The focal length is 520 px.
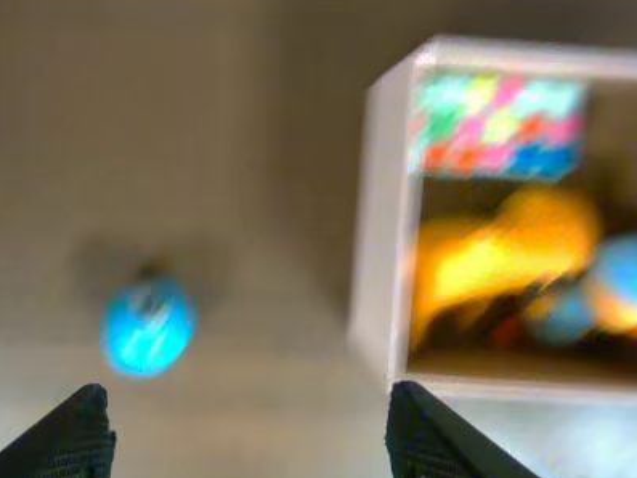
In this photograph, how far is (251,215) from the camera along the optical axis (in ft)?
1.240

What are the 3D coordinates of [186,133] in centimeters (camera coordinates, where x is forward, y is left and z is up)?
(36.5, 9.5, 7.6)

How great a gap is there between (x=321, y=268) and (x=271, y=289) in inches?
1.57

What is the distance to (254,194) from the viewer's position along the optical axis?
0.377 m

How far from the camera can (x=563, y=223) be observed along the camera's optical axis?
1.139 ft

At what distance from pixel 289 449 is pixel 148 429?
0.108 m

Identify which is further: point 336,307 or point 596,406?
point 596,406

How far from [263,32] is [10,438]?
1.162ft

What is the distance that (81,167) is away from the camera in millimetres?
356

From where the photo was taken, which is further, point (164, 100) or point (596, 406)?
point (596, 406)

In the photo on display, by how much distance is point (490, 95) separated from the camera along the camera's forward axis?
0.333 meters

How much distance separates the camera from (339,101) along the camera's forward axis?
37.9 cm

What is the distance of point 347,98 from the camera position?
1.246 feet

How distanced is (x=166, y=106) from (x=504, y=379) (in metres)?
0.281

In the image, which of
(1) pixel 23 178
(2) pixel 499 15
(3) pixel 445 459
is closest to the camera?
(3) pixel 445 459

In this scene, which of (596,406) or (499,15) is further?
(596,406)

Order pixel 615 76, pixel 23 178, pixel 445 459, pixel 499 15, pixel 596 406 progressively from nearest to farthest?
1. pixel 445 459
2. pixel 615 76
3. pixel 23 178
4. pixel 499 15
5. pixel 596 406

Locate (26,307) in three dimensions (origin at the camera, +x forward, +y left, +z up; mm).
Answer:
(360, 214, -50)

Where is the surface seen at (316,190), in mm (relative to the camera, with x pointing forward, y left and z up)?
(383, 2, 36)

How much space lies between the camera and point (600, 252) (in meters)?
0.344

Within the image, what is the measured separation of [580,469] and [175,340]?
0.334 m

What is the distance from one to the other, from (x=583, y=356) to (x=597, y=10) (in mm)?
249

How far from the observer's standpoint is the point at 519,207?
35.2 cm
